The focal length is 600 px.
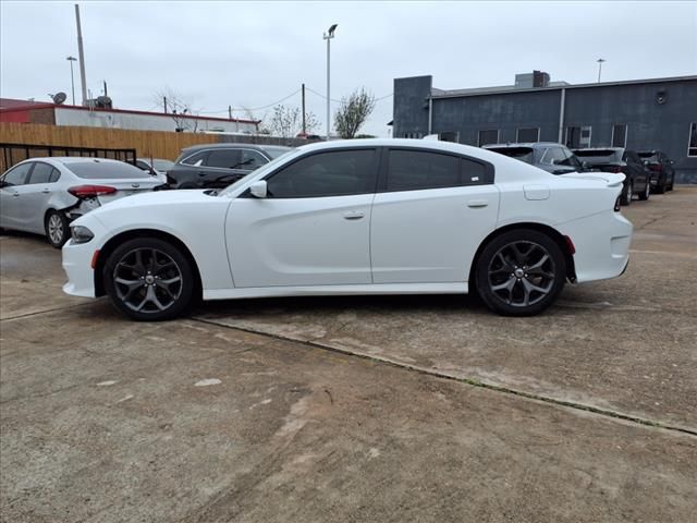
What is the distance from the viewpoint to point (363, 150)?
16.8ft

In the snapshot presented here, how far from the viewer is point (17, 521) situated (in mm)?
2447

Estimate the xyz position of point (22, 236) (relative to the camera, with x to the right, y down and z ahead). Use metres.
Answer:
(-5.90, -0.44, 10.79)

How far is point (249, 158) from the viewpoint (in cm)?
1031

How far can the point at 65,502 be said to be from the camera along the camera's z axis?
2559 mm

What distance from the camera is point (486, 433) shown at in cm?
302

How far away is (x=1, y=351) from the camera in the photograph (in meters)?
4.53

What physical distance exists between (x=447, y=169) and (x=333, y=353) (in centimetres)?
189

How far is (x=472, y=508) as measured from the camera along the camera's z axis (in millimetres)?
2418

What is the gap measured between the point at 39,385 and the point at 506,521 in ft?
9.91

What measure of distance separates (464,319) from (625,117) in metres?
26.9

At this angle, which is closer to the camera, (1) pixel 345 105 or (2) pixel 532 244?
(2) pixel 532 244

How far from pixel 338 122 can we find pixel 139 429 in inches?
1440

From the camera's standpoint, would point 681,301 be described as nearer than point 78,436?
No

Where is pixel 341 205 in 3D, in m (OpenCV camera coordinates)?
(-0.06, -0.46, 4.93)

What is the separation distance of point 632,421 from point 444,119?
101 feet

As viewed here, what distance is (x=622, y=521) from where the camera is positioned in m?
2.32

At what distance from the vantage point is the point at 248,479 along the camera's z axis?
105 inches

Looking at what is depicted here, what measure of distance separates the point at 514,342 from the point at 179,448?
2.51 meters

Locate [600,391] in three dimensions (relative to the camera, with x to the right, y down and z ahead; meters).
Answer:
(1.47, 0.76, 3.47)

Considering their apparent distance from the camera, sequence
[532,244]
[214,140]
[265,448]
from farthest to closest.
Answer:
[214,140] → [532,244] → [265,448]

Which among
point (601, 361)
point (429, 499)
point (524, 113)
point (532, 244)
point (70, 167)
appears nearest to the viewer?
point (429, 499)

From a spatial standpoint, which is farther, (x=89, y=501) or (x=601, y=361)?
(x=601, y=361)
